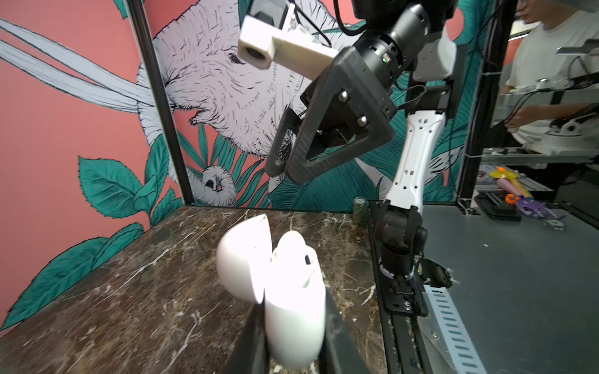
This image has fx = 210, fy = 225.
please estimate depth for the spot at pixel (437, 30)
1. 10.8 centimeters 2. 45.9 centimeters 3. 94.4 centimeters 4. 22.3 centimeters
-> 4
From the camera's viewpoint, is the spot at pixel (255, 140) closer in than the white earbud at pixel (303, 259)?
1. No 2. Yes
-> 1
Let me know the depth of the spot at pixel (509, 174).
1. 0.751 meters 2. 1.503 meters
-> 1
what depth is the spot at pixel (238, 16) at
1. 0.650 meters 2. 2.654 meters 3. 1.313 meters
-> 1
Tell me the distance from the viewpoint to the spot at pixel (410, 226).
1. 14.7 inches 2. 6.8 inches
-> 1
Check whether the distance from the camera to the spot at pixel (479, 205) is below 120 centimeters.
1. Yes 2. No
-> 1
